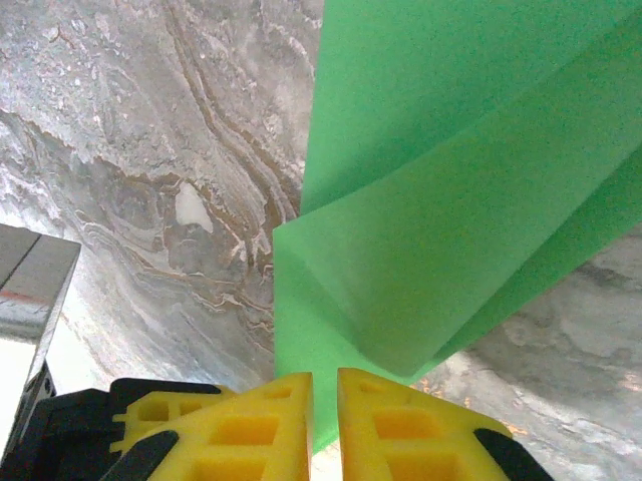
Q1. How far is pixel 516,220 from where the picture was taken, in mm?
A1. 80 mm

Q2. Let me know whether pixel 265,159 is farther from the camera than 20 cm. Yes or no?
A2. no

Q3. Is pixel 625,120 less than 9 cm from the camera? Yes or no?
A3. yes

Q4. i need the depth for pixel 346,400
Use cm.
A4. 7.6 cm

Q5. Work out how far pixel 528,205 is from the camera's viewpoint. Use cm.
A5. 7.8 cm

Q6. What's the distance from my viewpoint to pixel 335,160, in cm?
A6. 10.4 cm

